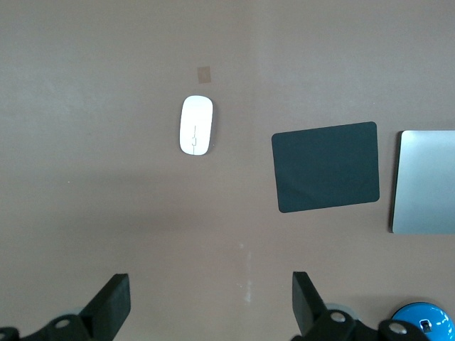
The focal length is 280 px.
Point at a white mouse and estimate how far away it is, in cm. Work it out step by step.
Pixel: (197, 106)
Edges: (193, 154), (198, 95)
Size in pixels = √((198 - 193)² + (154 - 95)²) = 59 px
Physical size ≈ 11.2 cm
Distance = focal length · physical size / size in pixels = 280 · 11.2 / 59 = 53.2 cm
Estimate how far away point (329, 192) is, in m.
0.559
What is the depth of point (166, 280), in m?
0.593
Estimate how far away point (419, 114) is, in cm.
53.3
